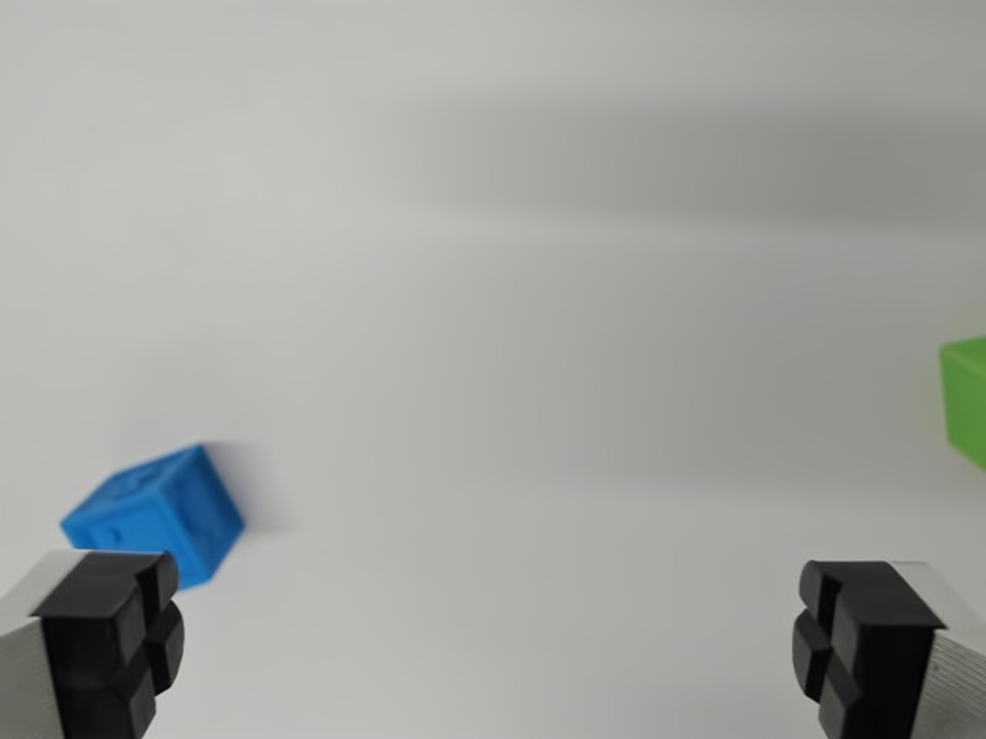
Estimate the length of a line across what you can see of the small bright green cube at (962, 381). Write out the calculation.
Physical size ≈ 5.5 cm
Edge pixels: (962, 342), (962, 451)
Apparent size = 451 − 342 = 109 px
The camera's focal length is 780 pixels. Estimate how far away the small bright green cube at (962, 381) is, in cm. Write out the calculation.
Distance = focal length × physical size / apparent size = 780 × 5.5 / 109 = 39.4 cm
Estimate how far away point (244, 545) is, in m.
0.425
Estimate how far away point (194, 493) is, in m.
0.383
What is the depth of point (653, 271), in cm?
37.5
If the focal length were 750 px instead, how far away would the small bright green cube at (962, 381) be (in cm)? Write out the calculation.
Distance = focal length × physical size / apparent size = 750 × 5.5 / 109 = 37.8 cm
